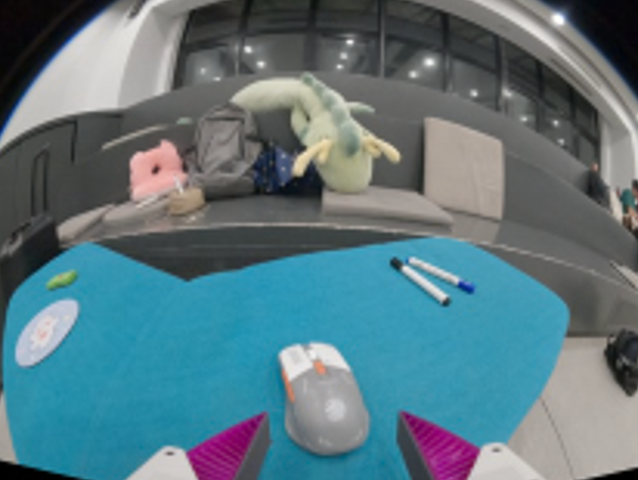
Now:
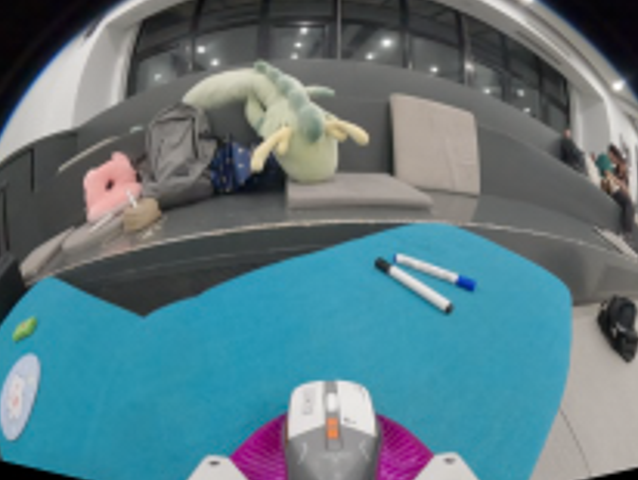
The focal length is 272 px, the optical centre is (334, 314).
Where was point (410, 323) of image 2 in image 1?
[411, 308]
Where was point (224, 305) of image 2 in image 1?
[261, 277]
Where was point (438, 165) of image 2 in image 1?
[464, 188]
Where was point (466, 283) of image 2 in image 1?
[466, 286]
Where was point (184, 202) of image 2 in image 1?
[226, 196]
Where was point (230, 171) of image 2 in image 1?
[272, 173]
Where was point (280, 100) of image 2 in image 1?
[323, 113]
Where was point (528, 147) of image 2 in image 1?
[552, 177]
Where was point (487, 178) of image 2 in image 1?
[511, 204]
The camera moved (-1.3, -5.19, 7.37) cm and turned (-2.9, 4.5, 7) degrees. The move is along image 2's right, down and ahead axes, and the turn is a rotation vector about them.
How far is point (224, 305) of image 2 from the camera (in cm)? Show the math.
Same point in image 1: (261, 277)
Lens distortion: too large to triangulate
Depth by eye ≈ 34.6 cm
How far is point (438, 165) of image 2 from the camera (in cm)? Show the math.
Same point in image 1: (464, 188)
Lens distortion: too large to triangulate
Depth by eye ≈ 103.5 cm
